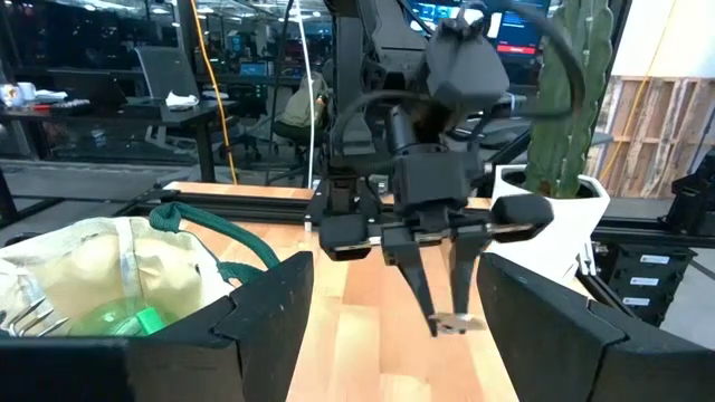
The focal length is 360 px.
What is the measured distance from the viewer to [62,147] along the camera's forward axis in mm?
3405

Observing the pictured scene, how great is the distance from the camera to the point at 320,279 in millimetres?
497

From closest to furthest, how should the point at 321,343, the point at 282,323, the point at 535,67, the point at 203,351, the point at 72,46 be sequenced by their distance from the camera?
the point at 203,351
the point at 282,323
the point at 321,343
the point at 535,67
the point at 72,46

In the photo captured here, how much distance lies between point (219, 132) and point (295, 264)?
3041mm

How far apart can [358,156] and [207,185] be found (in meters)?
0.402

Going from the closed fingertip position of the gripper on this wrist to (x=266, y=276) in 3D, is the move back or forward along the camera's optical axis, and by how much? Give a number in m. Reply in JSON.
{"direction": "back", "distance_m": 0.024}

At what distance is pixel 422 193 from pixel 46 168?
4244 millimetres

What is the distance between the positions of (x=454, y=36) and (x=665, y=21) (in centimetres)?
414.7

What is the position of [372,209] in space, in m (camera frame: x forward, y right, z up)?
(0.636, 0.021, -0.009)

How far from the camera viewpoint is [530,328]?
0.078 m

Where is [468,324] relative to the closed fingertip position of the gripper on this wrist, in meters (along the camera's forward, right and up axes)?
(0.163, 0.072, -0.072)

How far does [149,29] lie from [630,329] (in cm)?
414.7

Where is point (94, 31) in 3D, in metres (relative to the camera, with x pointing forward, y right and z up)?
(3.255, -2.426, 1.573)

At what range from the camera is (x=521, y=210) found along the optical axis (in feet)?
0.968

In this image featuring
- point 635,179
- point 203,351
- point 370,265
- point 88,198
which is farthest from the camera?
point 635,179

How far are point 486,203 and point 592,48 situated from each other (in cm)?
38.6

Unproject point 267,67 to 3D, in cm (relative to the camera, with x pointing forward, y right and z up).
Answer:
(344.4, -89.1, 131.0)

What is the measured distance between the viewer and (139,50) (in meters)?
2.584

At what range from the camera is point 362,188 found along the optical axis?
630 mm

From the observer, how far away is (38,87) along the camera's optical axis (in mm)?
2189

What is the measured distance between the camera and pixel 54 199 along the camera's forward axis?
2667 millimetres

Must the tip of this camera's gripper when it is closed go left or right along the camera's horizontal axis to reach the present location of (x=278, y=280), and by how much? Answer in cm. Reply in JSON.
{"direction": "left", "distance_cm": 2.9}

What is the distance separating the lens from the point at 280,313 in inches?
3.04

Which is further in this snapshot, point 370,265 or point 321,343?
point 370,265

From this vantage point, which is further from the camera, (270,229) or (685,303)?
(685,303)

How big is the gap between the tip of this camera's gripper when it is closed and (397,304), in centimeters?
36.3
